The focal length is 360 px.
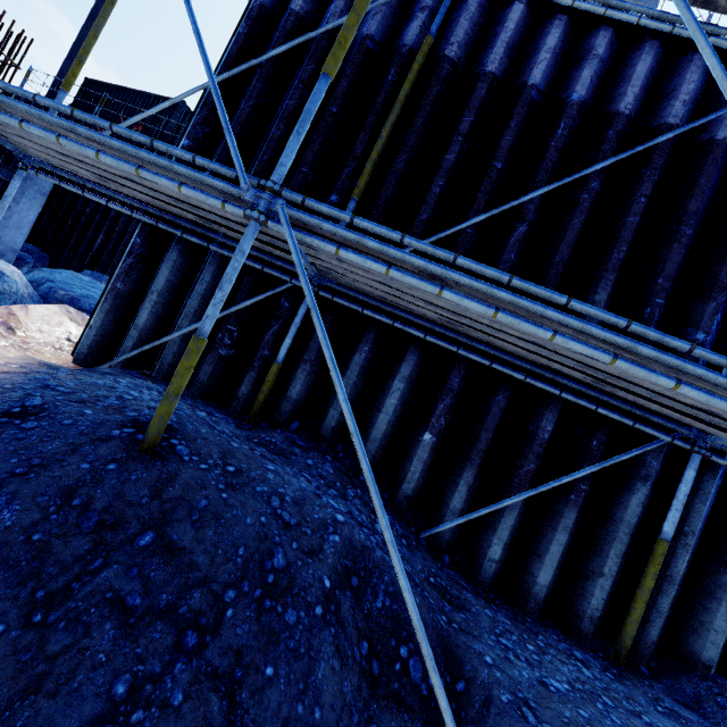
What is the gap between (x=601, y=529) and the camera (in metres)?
3.53

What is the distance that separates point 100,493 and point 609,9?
6331 mm

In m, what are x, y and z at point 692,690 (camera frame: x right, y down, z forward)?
(2.81, 2.79, 3.11)

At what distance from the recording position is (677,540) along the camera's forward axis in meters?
3.38

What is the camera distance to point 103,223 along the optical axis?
13719mm

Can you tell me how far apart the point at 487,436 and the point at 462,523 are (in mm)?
910

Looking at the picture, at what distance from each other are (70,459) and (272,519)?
1.20m

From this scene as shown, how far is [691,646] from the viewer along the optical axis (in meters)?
3.32

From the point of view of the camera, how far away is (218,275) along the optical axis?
4199mm

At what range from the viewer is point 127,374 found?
3.79 metres

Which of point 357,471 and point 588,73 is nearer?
point 357,471

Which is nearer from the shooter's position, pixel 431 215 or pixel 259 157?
pixel 431 215

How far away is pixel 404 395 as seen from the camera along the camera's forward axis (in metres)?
3.83

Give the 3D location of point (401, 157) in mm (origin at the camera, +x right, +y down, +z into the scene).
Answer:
(427, -2311, 4074)

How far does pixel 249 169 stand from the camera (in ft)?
14.4

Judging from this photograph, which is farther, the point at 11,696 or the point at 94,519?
the point at 94,519

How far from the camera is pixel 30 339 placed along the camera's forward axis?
4.39 meters

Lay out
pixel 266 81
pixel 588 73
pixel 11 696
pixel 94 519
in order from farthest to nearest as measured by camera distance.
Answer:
pixel 266 81
pixel 588 73
pixel 94 519
pixel 11 696

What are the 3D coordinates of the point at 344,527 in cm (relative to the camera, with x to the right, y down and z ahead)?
(-13, 116, 257)

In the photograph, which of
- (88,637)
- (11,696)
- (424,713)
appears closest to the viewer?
(11,696)

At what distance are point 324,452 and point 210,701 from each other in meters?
2.18

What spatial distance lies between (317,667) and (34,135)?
4.96 meters

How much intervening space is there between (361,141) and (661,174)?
3.21 meters
